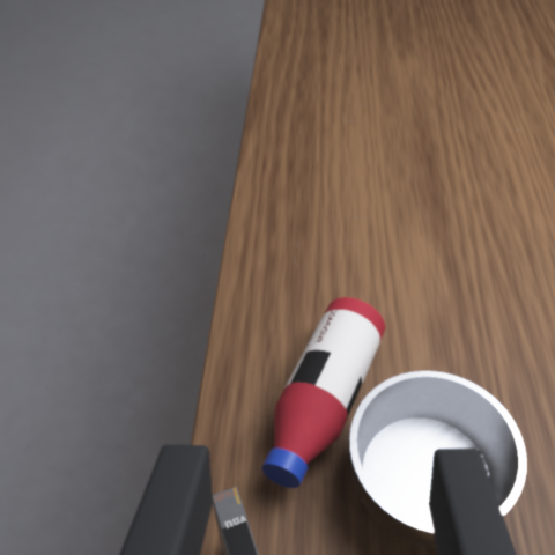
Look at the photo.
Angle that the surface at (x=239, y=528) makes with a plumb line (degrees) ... 90
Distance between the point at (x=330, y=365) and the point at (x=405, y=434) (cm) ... 8.4
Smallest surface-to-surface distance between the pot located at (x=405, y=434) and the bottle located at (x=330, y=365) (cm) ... 0.9
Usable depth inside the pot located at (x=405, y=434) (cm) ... 4.7
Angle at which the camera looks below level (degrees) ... 47
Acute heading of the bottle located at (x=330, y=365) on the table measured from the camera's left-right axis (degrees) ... 65
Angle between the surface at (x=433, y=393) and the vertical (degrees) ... 8
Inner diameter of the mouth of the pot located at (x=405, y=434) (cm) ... 11.4
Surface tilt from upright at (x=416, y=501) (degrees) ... 90
